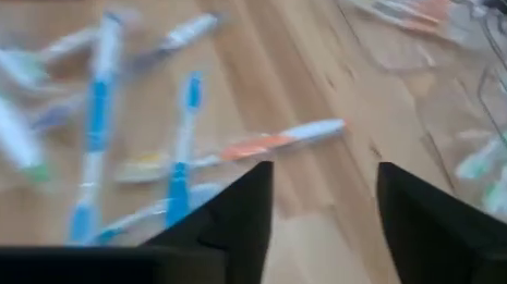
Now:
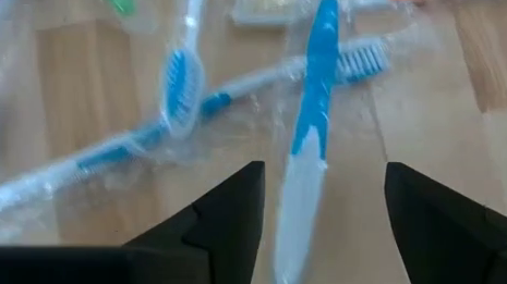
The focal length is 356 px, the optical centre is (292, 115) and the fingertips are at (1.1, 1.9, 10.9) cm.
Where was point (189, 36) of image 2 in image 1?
[87, 194]
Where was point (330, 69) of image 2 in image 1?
[183, 204]
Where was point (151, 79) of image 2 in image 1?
[56, 227]
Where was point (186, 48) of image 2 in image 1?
[86, 202]
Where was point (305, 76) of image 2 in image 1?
[166, 211]
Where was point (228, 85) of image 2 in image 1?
[117, 222]
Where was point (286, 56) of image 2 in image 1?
[154, 200]
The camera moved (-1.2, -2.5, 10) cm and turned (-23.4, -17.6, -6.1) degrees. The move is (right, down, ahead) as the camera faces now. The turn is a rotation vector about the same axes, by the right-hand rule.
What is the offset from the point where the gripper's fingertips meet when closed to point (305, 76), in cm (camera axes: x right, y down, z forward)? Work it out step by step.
Same point in image 1: (166, 211)
Lens distortion: small
Without the rotation = (166, 211) rotated by (23.4, 17.6, 6.1) degrees = (281, 54)
Parallax in x = 281 - 305 = -24 px
Pixels from centre = 281 - 292 = -11 px
Depth = (focal length * move right - pixels from centre * move ahead) / parallax = (356 * (-1.2) - (-11) * 10) / (-24) = (-427.2 - (-110)) / (-24) = -317.2 / (-24) = 13.2 cm
Right of the camera = (x - centre x) * depth / focal length = (305 - 292) * 13.2 / 356 = 0.5 cm
Down from the camera = (y - centre y) * depth / focal length = (76 - 115) * 13.2 / 356 = -1.4 cm
From the fingertips = (right, down, depth) - fingertips = (0.5, -1.4, 13.2) - (1.1, 1.9, 10.9) = (-0.6, -3.3, 2.3) cm
Between the fingers? no
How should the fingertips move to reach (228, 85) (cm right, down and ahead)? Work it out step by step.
Same point in image 1: (117, 222)
Lens distortion: small, but the shift is too small to rely on once the turn is undone
Depth ≈ 14.3 cm
Right of the camera = (x - centre x) * depth / focal length = (228 - 292) * 14.3 / 356 = -2.6 cm
Down from the camera = (y - centre y) * depth / focal length = (85 - 115) * 14.3 / 356 = -1.2 cm
From the fingertips = (right, down, depth) - fingertips = (-2.6, -1.2, 14.3) - (1.1, 1.9, 10.9) = (-3.7, -3.1, 3.4) cm
Between the fingers? no
